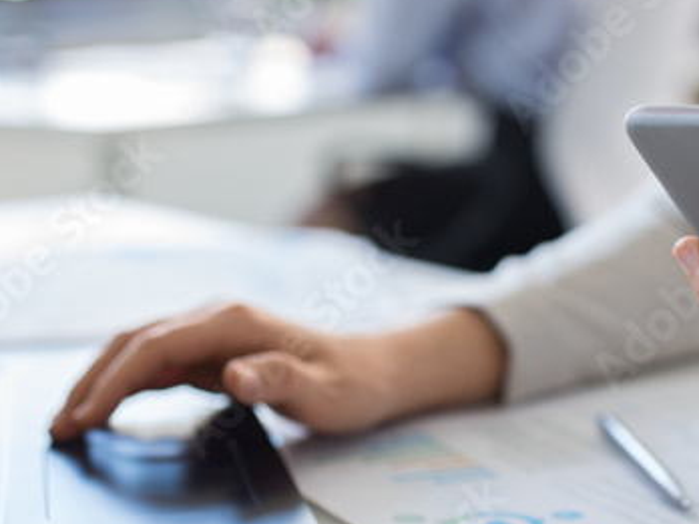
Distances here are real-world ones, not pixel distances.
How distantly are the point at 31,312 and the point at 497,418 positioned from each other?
44 centimetres

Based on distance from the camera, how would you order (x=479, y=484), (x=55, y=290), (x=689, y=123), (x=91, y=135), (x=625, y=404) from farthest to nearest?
(x=91, y=135) > (x=55, y=290) > (x=625, y=404) > (x=479, y=484) > (x=689, y=123)

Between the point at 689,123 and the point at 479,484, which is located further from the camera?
the point at 479,484

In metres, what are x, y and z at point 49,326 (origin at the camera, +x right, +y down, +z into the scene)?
(-0.22, 0.05, 1.20)

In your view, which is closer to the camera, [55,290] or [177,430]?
[177,430]

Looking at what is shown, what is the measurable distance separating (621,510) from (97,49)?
3.90 meters

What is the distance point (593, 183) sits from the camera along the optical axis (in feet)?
9.95

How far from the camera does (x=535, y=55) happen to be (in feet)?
10.6

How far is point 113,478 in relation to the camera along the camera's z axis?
0.80 metres

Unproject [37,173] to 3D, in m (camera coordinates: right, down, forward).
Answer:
(-0.85, -0.24, 4.53)

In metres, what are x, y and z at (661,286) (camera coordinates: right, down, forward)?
(0.21, 0.02, 1.05)

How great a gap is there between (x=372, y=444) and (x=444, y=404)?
73 millimetres

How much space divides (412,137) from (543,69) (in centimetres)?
75

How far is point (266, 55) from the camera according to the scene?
388 centimetres

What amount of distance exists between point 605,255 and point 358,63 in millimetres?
2506

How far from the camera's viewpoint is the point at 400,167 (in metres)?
3.18

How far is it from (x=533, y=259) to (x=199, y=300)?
0.32 m

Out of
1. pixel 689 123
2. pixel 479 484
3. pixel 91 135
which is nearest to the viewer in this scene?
pixel 689 123

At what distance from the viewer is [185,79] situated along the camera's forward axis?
354cm

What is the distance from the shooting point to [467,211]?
124 inches

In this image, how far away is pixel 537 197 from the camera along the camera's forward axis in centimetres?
311

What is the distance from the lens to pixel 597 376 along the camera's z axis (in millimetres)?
1014
